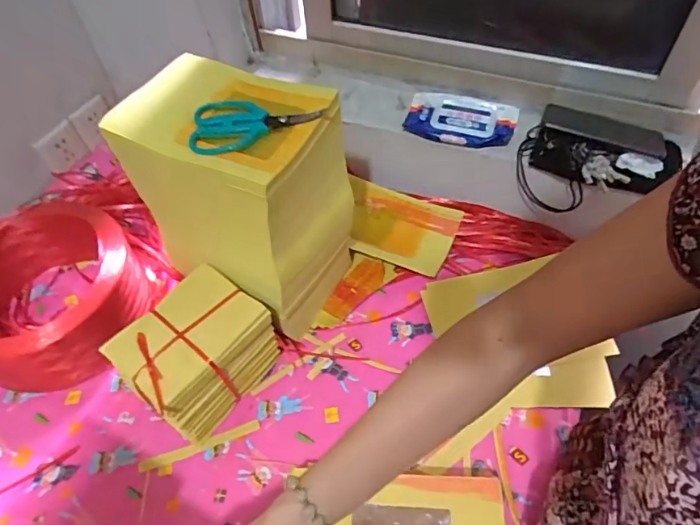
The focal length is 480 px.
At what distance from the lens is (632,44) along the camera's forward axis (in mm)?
1109

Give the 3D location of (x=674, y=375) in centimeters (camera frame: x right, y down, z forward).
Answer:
(16.6, 5.8, 24.5)

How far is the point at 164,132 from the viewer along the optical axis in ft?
1.811

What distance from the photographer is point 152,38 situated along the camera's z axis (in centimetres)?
90.7

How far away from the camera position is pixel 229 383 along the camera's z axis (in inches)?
24.03

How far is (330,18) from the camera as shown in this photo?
0.826 meters

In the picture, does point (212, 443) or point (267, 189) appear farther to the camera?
point (212, 443)

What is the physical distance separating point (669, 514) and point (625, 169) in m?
0.532

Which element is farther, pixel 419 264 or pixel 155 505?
pixel 419 264

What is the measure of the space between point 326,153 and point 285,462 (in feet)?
1.283

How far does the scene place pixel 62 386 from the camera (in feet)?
2.288

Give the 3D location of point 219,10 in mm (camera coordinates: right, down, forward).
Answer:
(-233, -450, 859)

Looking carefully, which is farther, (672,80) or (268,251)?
(672,80)

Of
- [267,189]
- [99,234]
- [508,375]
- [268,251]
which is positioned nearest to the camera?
[508,375]

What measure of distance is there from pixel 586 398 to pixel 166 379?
0.519 metres

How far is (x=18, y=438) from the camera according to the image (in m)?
0.653

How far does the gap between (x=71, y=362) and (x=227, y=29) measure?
62.6 cm

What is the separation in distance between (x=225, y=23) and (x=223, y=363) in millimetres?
633

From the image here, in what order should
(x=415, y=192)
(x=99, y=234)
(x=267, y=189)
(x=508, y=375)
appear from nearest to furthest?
(x=508, y=375), (x=267, y=189), (x=99, y=234), (x=415, y=192)

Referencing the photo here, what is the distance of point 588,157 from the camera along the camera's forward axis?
65.4 centimetres

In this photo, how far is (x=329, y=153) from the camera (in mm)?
592

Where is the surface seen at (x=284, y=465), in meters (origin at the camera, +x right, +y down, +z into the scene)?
(-0.082, 0.257, 0.607)

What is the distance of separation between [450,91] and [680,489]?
2.251 feet
